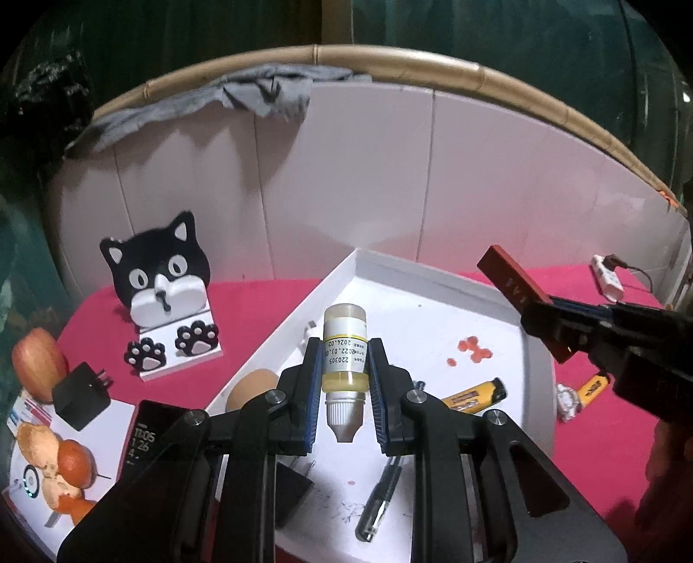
How far is the white tray at <442, 277> from where the picture was taken? A rough figure will do. I'd say 307 millimeters.
In terms of depth, which comes first from the camera: the small bottle at <344, 347> or the point at <304, 291>? The small bottle at <344, 347> is in front.
Say the depth of the point at <395, 230>. A rough figure will do. 328 millimeters, roughly.
